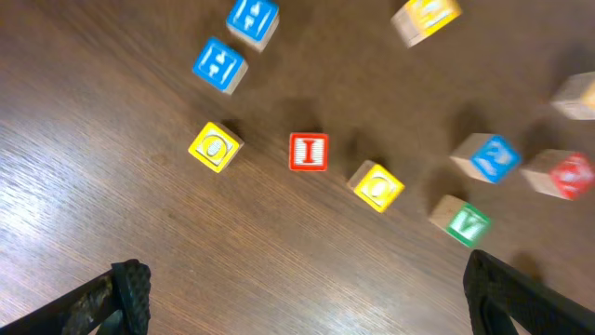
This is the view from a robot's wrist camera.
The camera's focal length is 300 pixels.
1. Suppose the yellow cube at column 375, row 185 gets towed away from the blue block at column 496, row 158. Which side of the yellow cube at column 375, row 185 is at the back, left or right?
right
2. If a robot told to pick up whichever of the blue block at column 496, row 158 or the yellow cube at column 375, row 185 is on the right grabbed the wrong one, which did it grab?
the yellow cube
